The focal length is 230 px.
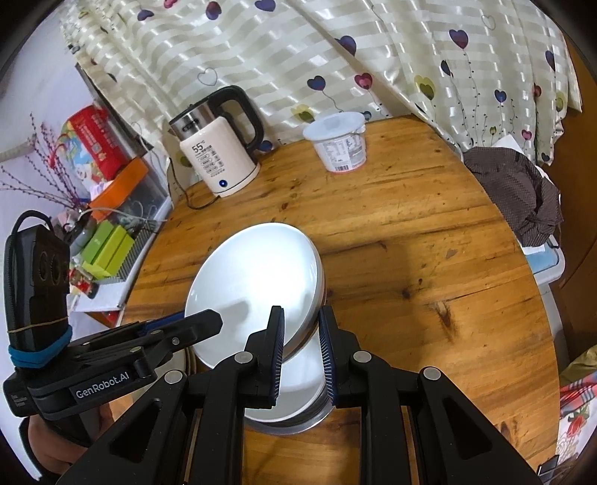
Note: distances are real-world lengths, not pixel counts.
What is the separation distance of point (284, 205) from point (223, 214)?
0.524ft

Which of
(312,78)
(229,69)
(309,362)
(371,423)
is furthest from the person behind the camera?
(312,78)

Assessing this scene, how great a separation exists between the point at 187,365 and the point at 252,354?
0.802 feet

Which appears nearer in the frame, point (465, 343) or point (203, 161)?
point (465, 343)

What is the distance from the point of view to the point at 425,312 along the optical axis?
0.679ft

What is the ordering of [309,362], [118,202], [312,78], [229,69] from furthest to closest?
[118,202] → [312,78] → [229,69] → [309,362]

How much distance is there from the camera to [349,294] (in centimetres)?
25.7

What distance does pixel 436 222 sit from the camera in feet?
0.87

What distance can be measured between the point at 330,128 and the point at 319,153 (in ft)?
0.18

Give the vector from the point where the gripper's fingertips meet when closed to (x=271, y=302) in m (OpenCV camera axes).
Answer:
(-0.022, 0.001, 0.045)

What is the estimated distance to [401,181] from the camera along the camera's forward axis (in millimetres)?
337

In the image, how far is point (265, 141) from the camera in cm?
59.1

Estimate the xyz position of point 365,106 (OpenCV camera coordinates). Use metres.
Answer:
(0.185, -0.403, 0.517)

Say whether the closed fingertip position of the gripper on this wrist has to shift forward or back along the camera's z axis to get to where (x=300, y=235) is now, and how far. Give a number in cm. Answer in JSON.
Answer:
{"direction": "forward", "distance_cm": 2.3}

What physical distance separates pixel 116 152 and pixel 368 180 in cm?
83.2

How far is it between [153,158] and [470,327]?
3.143 feet

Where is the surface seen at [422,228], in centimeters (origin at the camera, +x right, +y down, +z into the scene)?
(16.4, -3.2, 26.9)

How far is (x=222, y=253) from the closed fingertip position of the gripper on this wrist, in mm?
91

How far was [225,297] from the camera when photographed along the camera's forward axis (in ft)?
0.59

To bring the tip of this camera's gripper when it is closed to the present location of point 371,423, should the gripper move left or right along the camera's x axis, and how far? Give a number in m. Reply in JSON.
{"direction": "right", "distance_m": 0.019}

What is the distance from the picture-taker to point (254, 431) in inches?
7.58

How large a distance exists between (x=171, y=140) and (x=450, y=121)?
0.82 meters

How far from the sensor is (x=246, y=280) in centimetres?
18.4

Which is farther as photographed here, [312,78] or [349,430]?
[312,78]

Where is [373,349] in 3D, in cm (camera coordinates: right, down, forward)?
(7.6, 9.7, 20.8)

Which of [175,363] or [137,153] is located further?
[137,153]

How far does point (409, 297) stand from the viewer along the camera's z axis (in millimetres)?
225
